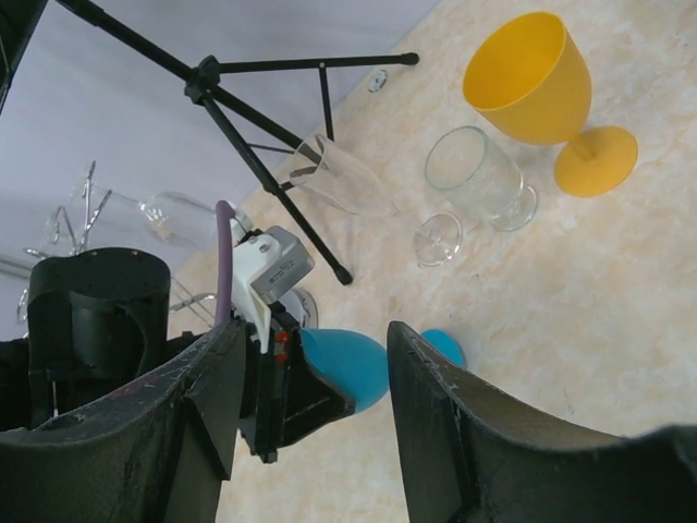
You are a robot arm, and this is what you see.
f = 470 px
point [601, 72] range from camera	497 millimeters
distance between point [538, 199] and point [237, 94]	539 millimeters
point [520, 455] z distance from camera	52 millimeters
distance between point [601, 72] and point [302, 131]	521 millimeters
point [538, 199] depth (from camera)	498 millimeters
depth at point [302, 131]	881 millimeters
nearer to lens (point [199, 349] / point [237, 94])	point [199, 349]
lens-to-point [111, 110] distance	779 millimeters
